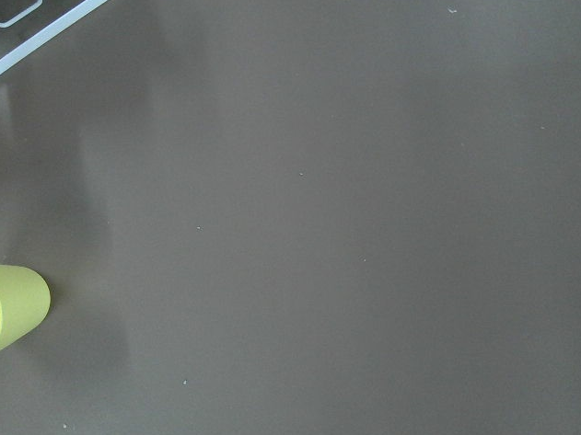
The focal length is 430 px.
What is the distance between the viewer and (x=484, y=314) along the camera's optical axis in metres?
0.37

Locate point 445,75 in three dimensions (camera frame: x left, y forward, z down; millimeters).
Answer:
(-137, 381, -126)

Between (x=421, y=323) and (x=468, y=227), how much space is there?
3.68 inches

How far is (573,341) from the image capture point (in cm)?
37.4

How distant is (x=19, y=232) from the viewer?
36.7cm

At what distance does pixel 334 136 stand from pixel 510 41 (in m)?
0.18

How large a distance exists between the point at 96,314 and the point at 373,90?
30.9cm

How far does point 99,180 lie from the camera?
0.37m

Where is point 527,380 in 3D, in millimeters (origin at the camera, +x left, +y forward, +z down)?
(-207, 372, 143)

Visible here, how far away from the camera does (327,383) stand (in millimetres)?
368

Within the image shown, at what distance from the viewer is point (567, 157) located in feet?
1.25

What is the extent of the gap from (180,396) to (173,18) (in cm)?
32.9

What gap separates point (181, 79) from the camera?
14.79 inches

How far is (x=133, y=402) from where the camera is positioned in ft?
1.19

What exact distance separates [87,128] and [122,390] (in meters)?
0.23

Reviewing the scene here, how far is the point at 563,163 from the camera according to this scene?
0.38m

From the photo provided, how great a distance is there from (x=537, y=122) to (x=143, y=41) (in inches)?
14.02

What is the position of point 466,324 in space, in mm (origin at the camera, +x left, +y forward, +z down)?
(-154, 373, 93)
